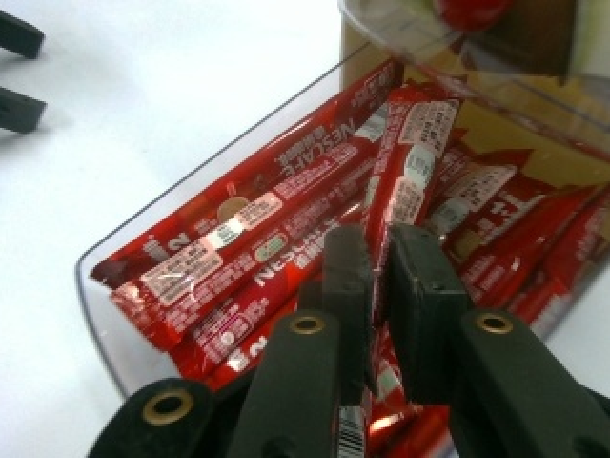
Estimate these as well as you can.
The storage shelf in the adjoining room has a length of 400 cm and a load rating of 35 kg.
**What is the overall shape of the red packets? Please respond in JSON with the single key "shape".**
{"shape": "long and narrow"}

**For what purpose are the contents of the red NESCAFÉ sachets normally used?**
Making instant coffee

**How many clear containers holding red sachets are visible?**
There is one such container.

**Let me know the depth of the tray located at (90, 283). (Unit: m) Return JSON.**
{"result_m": 0.146}

**What's the distance between the tray located at (90, 283) and the spot at (332, 289), in m? Return JSON.**
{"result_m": 0.104}

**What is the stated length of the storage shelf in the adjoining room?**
400 cm

